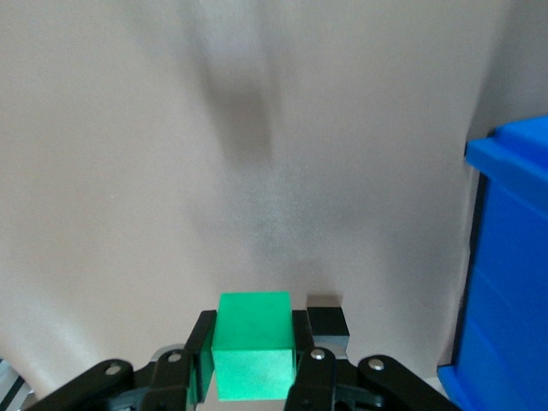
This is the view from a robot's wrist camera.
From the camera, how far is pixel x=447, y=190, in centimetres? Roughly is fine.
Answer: 27 centimetres.
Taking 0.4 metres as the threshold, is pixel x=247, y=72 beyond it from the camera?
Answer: No.
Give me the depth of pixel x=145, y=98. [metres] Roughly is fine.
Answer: About 0.22 metres.
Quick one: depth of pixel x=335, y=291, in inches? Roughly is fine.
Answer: Roughly 12 inches from the viewpoint.
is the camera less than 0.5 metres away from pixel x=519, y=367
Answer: Yes.
